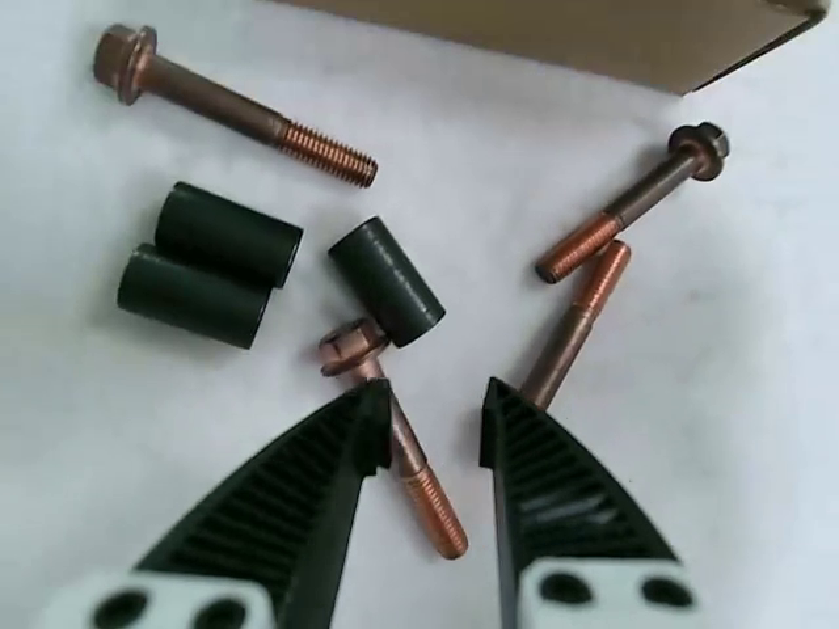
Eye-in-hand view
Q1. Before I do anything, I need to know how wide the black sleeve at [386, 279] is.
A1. ~1.8 centimetres.

